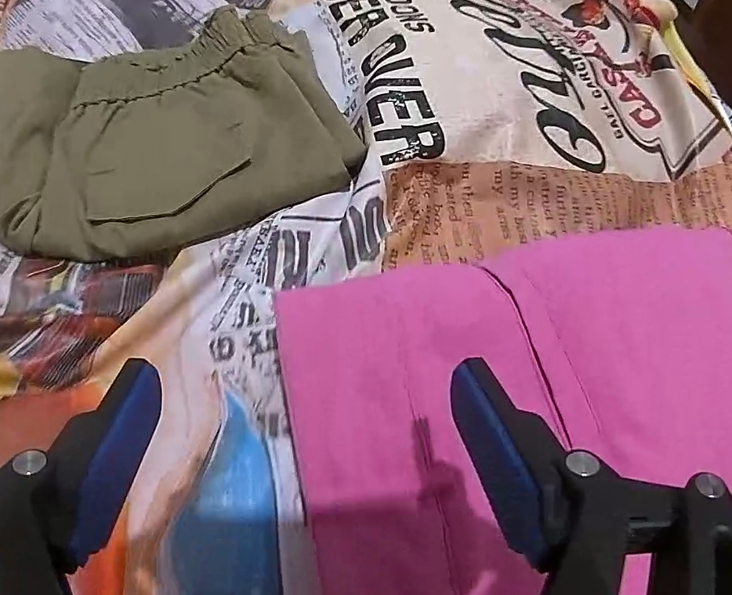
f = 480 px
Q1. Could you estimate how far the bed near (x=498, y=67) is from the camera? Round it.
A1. 31 centimeters.

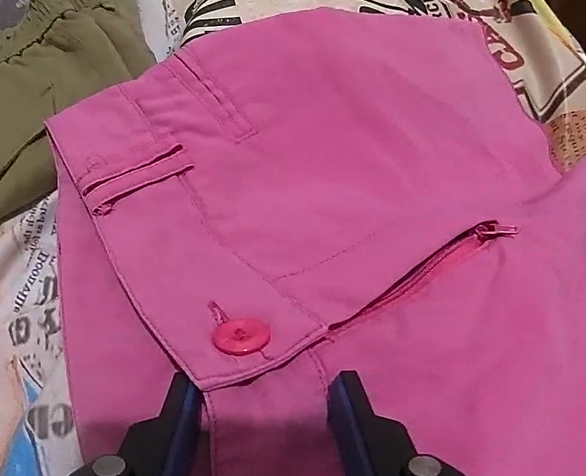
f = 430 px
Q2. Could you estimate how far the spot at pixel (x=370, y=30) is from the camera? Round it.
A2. 24 centimeters.

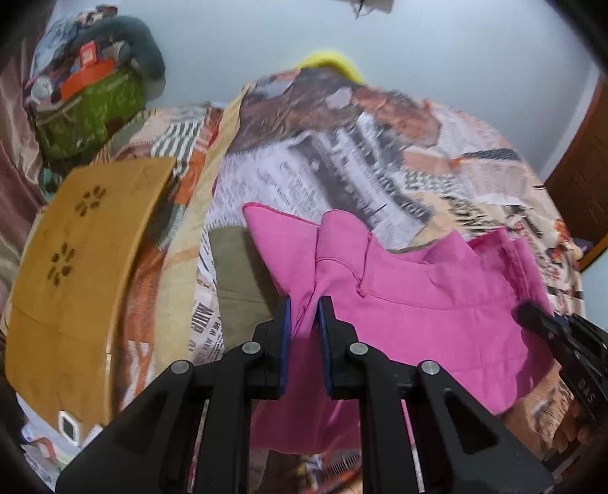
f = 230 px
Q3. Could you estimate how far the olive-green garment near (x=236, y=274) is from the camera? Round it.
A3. 19 centimeters.

